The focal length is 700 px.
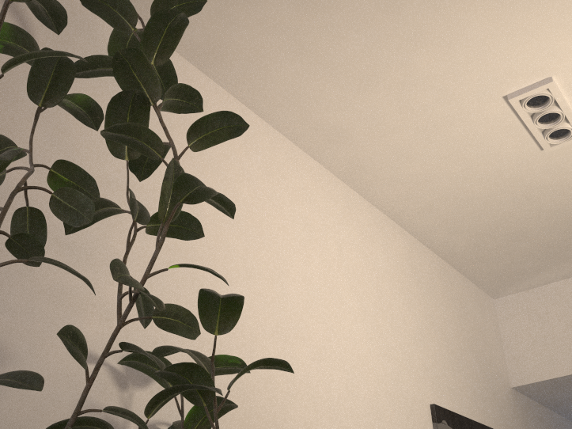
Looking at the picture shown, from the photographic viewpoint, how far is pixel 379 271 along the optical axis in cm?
452

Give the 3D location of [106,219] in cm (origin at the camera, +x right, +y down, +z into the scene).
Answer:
(-68, 2, 271)

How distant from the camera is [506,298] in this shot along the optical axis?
625 centimetres

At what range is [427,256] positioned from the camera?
17.4ft

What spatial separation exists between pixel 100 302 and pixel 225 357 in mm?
490

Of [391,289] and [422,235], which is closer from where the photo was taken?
[391,289]

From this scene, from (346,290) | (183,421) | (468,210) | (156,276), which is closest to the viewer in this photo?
(183,421)

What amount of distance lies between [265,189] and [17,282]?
1.63 m

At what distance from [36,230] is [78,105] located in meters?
0.54

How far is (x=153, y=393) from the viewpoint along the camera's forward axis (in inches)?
103

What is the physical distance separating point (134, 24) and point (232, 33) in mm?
1014

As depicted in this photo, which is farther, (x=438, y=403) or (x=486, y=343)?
(x=486, y=343)

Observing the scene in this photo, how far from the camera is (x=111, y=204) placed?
2.12m

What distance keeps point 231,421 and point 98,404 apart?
2.24 ft

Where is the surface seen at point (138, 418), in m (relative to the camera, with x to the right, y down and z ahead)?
(-0.38, 0.53, 1.85)

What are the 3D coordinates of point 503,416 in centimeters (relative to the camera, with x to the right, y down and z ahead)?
(175, 163, 553)

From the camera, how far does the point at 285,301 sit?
352 cm

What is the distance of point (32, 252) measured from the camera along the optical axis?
1.63m

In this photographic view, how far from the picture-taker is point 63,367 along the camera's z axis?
2340mm

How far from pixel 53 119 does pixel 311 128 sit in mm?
1693

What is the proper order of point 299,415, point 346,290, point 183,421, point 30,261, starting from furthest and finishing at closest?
point 346,290
point 299,415
point 183,421
point 30,261

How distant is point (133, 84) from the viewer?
213cm
